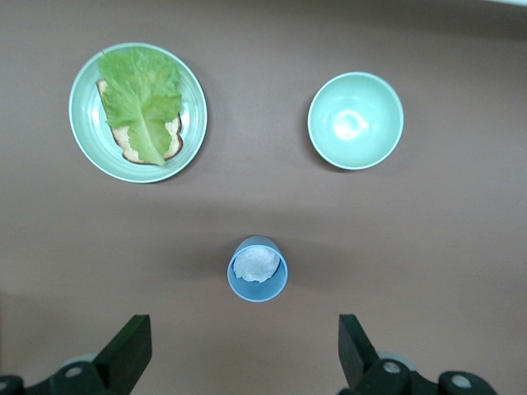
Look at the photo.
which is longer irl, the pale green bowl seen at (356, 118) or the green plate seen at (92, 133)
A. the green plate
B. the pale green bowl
A
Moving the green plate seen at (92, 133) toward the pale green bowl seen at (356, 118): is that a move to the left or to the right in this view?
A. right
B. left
A
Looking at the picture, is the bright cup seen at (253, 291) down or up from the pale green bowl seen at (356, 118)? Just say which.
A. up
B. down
B
